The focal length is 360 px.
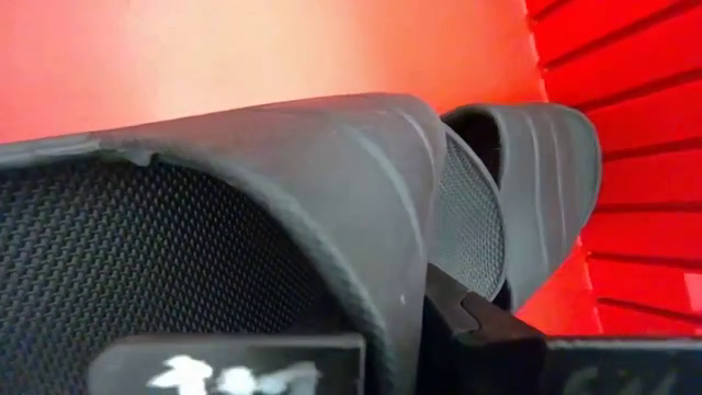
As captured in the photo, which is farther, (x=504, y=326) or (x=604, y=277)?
(x=604, y=277)

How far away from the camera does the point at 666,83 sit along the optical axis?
0.165 m

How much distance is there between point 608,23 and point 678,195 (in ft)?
0.304

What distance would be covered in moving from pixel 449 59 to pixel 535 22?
6.2 cm

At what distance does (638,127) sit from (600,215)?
5.5 centimetres

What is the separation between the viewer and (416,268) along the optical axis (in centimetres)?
7.3

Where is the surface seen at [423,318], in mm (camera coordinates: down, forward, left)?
(24, 71, -14)

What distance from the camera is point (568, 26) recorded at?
0.195 m

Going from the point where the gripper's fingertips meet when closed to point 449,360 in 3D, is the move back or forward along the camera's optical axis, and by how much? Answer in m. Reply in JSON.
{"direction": "back", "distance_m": 0.049}

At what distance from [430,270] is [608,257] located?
0.612ft

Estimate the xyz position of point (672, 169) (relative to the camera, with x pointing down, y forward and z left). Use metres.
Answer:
(-0.015, 0.172, -0.157)

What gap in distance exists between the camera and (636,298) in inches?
8.02

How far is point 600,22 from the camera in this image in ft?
0.594

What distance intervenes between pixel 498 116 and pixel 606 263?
0.447 feet

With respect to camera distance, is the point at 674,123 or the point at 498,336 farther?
the point at 674,123

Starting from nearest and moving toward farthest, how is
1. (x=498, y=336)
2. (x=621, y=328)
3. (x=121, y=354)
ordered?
(x=121, y=354)
(x=498, y=336)
(x=621, y=328)

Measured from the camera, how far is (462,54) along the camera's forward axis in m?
0.203

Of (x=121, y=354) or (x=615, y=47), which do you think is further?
(x=615, y=47)

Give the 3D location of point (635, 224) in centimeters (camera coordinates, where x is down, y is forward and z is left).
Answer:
(1.4, 19.3, -15.6)

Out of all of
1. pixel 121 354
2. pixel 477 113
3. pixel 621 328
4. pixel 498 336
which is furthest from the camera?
pixel 621 328

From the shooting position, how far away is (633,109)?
17.9cm

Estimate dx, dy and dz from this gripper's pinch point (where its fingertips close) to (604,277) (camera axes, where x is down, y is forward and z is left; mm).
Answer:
(29, 107, -145)

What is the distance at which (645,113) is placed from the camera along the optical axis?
0.576ft

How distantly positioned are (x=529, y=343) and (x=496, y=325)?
2.4 cm

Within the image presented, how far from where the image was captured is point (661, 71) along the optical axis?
0.165 metres

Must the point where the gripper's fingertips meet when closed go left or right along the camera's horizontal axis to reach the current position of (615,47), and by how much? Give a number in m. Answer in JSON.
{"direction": "right", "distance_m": 0.123}

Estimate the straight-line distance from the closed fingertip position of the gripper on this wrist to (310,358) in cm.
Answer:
7.6
